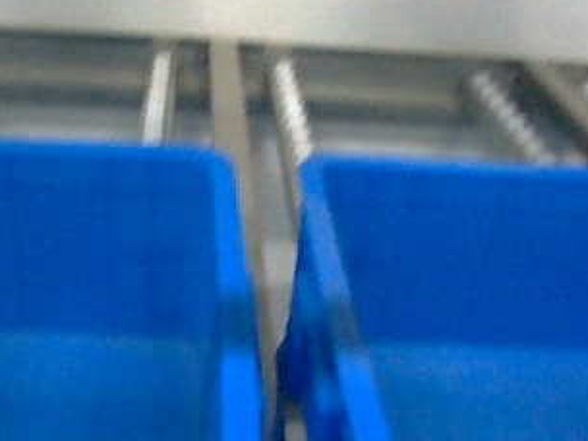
Operator: How much depth separates point (10, 395) from point (113, 117)?
Robot: 56.0 cm
Operator: Which sits further from the lens, point (358, 411) or point (6, 387)?
Robot: Point (6, 387)
Operator: distance from camera to point (122, 264)?
Robot: 52.3 cm
Operator: Estimate depth: point (70, 343).
Robot: 54.5 cm
